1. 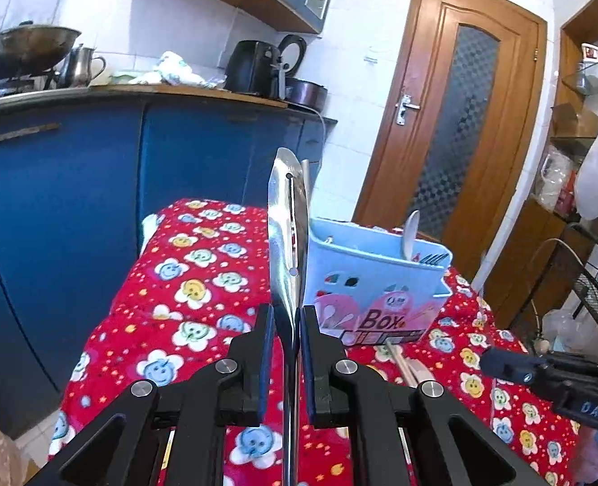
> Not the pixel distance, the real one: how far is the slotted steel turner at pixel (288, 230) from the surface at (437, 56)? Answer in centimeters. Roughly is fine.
Roughly 161 centimeters.
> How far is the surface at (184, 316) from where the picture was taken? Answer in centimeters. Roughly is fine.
Roughly 27 centimeters.
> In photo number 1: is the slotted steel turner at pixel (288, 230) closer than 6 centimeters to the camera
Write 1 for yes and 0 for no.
0
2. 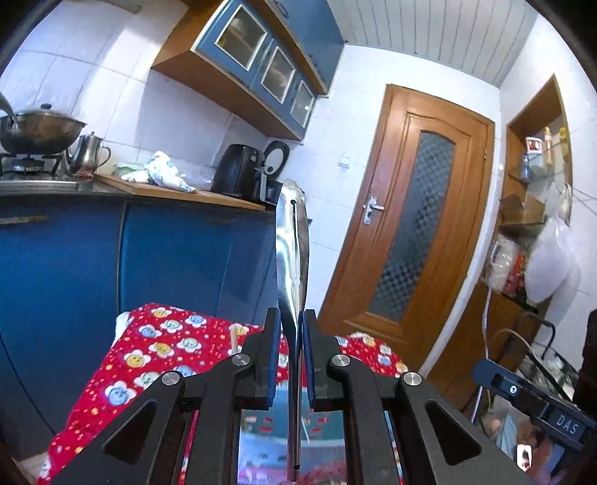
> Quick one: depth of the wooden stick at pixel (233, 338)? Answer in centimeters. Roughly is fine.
Roughly 39 centimeters.
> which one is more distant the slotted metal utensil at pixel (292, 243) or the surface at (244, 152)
The surface at (244, 152).
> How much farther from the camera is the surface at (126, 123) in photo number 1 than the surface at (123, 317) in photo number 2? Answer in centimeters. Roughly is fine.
8 centimeters.
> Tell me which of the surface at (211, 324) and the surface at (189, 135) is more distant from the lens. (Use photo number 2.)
The surface at (189, 135).
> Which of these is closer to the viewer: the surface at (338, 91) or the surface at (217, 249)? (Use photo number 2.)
The surface at (217, 249).
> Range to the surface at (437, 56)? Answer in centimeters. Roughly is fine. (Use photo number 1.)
Roughly 113 centimeters.
